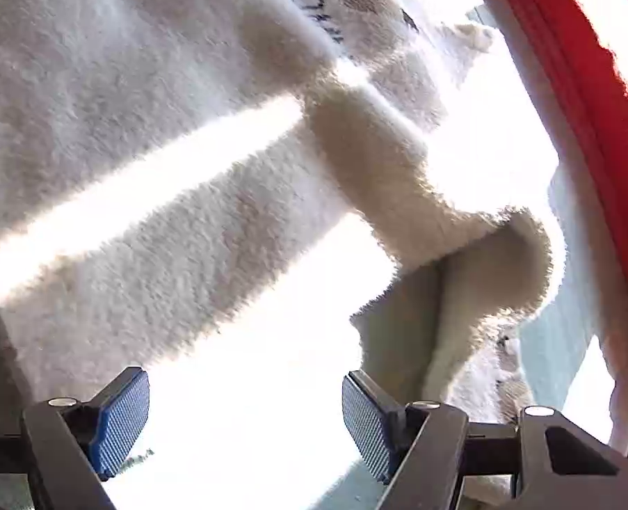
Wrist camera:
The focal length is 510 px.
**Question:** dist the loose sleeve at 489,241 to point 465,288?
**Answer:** 0.039 m

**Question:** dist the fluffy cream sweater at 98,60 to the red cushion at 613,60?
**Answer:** 0.753 m

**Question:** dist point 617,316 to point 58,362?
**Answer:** 0.806 m

